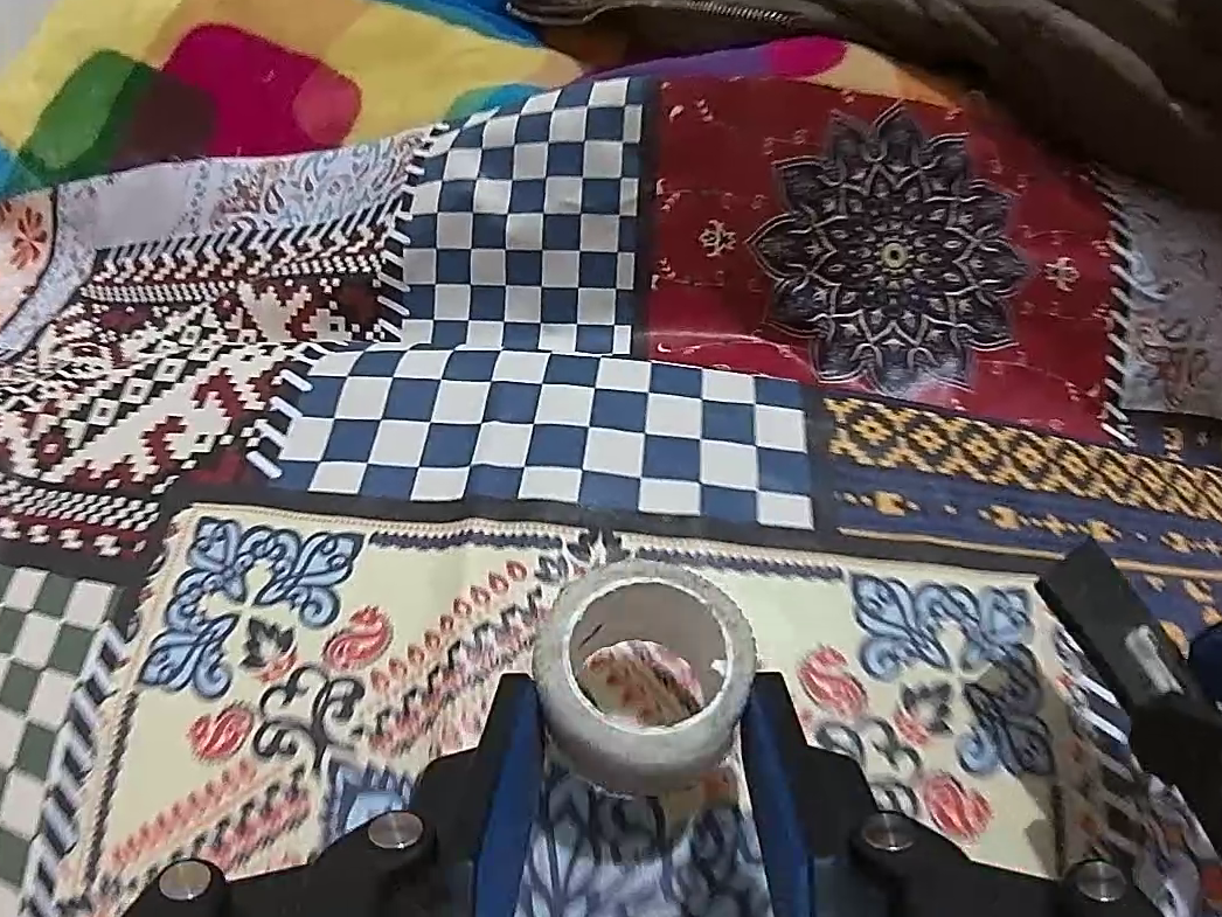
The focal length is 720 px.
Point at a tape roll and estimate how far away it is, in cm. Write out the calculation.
Location: (633, 598)
Opposite edges: (599, 784), (679, 567)
Size in pixels = √((679 − 599)² + (784 − 567)²) = 231 px
Actual size ≈ 3.9 cm
Distance from the camera = focal length × actual size ÷ size in pixels = 720 × 3.9 ÷ 231 = 12.2 cm
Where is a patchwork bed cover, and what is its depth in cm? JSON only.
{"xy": [166, 508], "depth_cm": 16.9}
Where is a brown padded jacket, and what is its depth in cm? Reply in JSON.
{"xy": [1159, 7], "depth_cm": 18.0}
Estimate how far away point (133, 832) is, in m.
0.118
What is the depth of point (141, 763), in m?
0.128
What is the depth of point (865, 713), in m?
0.149
